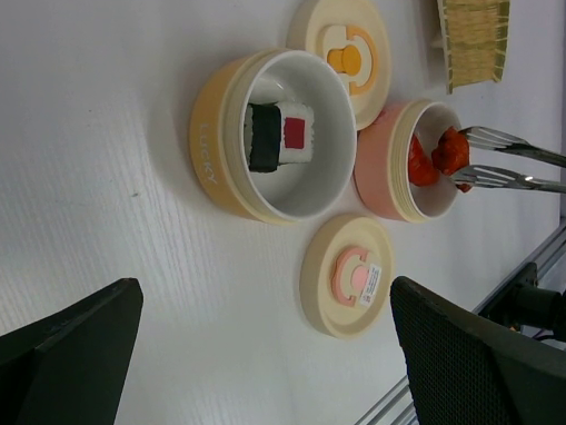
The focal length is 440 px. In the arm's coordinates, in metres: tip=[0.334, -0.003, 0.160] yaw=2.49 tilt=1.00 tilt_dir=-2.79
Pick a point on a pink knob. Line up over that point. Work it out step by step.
Pink knob: pixel (358, 277)
Going straight down, the gripper lands at: (110, 249)
Error right in the image ≈ 0.227 m
Error up in the image ≈ -0.043 m
Image right, in the arm's axes = (cos(yaw), sin(yaw)) = (cos(2.49), sin(2.49)) = (-0.795, 0.606)
Image up, in the arm's axes = (-sin(yaw), cos(yaw)) = (-0.606, -0.795)
Move = error right · image right + error up · image up = 0.227 · (-0.795, 0.606) + (-0.043) · (-0.606, -0.795) = (-0.154, 0.172) m
Goal = tip + move = (0.334, -0.003) + (-0.154, 0.172) = (0.180, 0.169) m
Distance to move = √((-0.154)² + 0.172²) = 0.231 m
Lined up before the move (within 0.02 m)? 0.231 ≥ 0.02, so no
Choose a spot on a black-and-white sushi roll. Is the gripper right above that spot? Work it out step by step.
Black-and-white sushi roll: pixel (281, 136)
Going straight down, the gripper lands at: (110, 249)
Error right in the image ≈ 0.105 m
Error up in the image ≈ 0.071 m
Image right, in the arm's axes = (cos(yaw), sin(yaw)) = (cos(2.49), sin(2.49)) = (-0.795, 0.606)
Image up, in the arm's axes = (-sin(yaw), cos(yaw)) = (-0.606, -0.795)
Move = error right · image right + error up · image up = 0.105 · (-0.795, 0.606) + 0.071 · (-0.606, -0.795) = (-0.127, 0.007) m
Goal = tip + move = (0.334, -0.003) + (-0.127, 0.007) = (0.207, 0.004) m
Distance to move = √((-0.127)² + 0.007²) = 0.127 m
Lined up (within 0.02 m)? 0.127 ≥ 0.02, so no
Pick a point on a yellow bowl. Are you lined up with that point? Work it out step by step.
Yellow bowl: pixel (215, 138)
Going straight down, the gripper lands at: (110, 249)
Error right in the image ≈ 0.054 m
Error up in the image ≈ 0.066 m
Image right, in the arm's axes = (cos(yaw), sin(yaw)) = (cos(2.49), sin(2.49)) = (-0.795, 0.606)
Image up, in the arm's axes = (-sin(yaw), cos(yaw)) = (-0.606, -0.795)
Move = error right · image right + error up · image up = 0.054 · (-0.795, 0.606) + 0.066 · (-0.606, -0.795) = (-0.083, -0.020) m
Goal = tip + move = (0.334, -0.003) + (-0.083, -0.020) = (0.251, -0.023) m
Distance to move = √((-0.083)² + (-0.020)²) = 0.085 m
Lined up (within 0.02 m)? 0.085 ≥ 0.02, so no
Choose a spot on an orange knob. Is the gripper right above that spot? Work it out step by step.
Orange knob: pixel (348, 49)
Going straight down, the gripper lands at: (110, 249)
Error right in the image ≈ 0.195 m
Error up in the image ≈ 0.151 m
Image right, in the arm's axes = (cos(yaw), sin(yaw)) = (cos(2.49), sin(2.49)) = (-0.795, 0.606)
Image up, in the arm's axes = (-sin(yaw), cos(yaw)) = (-0.606, -0.795)
Move = error right · image right + error up · image up = 0.195 · (-0.795, 0.606) + 0.151 · (-0.606, -0.795) = (-0.247, -0.002) m
Goal = tip + move = (0.334, -0.003) + (-0.247, -0.002) = (0.087, -0.005) m
Distance to move = √((-0.247)² + (-0.002)²) = 0.247 m
Lined up (within 0.02 m)? 0.247 ≥ 0.02, so no
